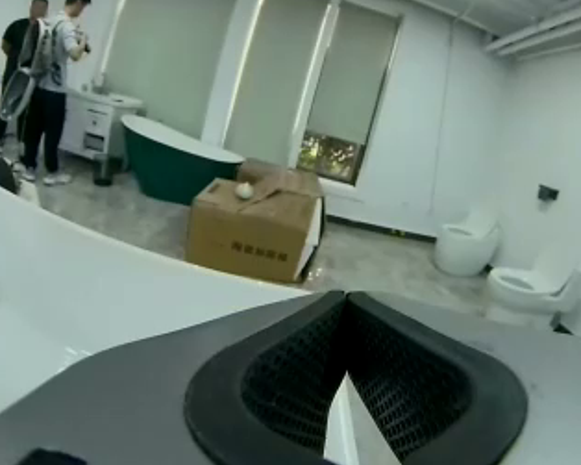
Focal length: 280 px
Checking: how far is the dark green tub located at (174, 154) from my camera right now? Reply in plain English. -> Its depth is about 2.27 m.
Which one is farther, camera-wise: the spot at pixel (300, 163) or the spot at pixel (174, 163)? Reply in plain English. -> The spot at pixel (300, 163) sits farther back.
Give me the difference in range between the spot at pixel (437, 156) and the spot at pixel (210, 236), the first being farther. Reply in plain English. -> 1.04 m.
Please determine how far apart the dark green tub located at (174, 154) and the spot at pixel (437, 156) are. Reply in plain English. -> They're about 2.67 m apart.
